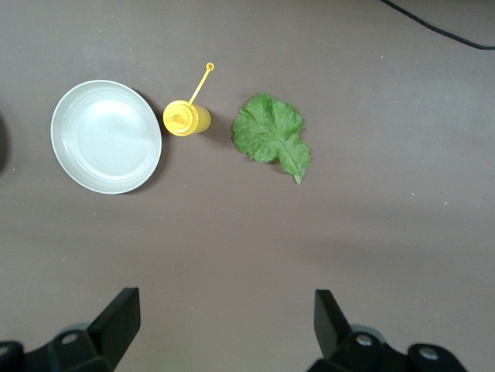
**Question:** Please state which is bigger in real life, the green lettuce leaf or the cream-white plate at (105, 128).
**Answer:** the cream-white plate

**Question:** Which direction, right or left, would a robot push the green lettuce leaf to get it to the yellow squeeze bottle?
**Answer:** left

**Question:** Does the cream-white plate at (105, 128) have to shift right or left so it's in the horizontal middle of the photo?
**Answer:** right

